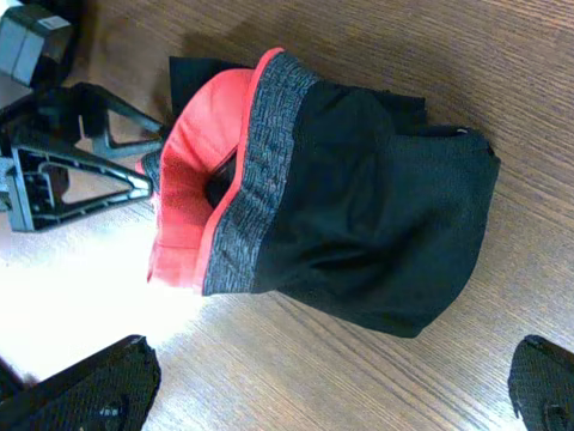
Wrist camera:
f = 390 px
Q1. Which gripper-frame move puts the fingers right at the speckled grey waistband at x=286, y=82?
A1. left by 0.031 metres; up by 0.045 metres; forward by 0.187 metres

